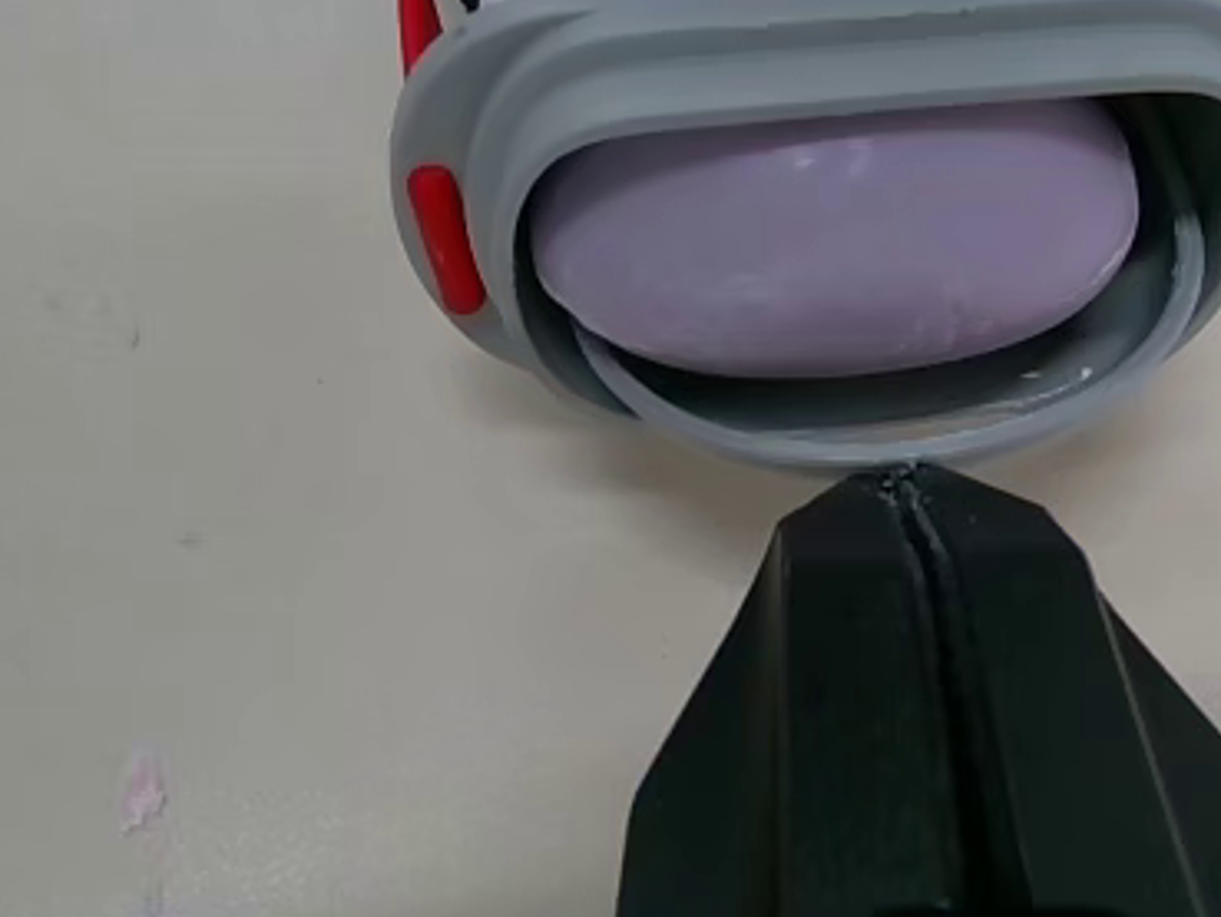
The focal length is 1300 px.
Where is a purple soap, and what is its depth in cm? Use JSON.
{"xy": [888, 240], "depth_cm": 10.1}
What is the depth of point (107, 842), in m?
0.110
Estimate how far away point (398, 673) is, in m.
0.118
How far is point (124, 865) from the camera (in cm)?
10.9
